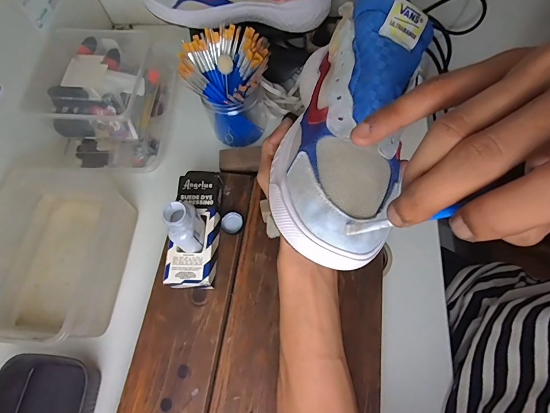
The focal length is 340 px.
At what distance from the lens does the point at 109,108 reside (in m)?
0.50

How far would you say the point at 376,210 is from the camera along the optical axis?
0.23 meters

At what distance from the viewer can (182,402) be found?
37.2 cm

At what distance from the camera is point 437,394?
41.6 cm

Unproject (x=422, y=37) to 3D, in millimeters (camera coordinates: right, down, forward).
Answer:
(113, -130, 257)

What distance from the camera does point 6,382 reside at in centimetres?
38.7

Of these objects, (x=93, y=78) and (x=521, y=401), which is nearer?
(x=521, y=401)

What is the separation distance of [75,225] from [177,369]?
0.886 ft

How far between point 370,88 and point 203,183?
25.9cm

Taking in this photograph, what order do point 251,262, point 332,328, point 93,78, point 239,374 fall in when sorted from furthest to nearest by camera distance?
point 93,78 > point 251,262 > point 239,374 > point 332,328

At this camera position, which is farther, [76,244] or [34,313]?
[76,244]

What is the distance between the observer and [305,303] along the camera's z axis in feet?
0.96

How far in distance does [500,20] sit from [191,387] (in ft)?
2.96

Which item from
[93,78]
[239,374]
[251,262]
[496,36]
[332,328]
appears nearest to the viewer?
[332,328]

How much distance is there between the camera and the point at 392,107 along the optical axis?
163 millimetres

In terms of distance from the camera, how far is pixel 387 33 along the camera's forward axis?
0.25 m

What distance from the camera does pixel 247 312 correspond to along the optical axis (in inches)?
15.94

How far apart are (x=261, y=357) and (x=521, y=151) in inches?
13.41

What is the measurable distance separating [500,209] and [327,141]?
13.6cm

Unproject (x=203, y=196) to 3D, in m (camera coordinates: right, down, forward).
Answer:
(-0.092, -0.013, 0.430)

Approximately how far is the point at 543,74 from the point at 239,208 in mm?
361

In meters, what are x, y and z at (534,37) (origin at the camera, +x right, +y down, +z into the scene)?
(0.555, -0.362, 0.716)

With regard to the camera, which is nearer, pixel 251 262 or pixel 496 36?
pixel 251 262
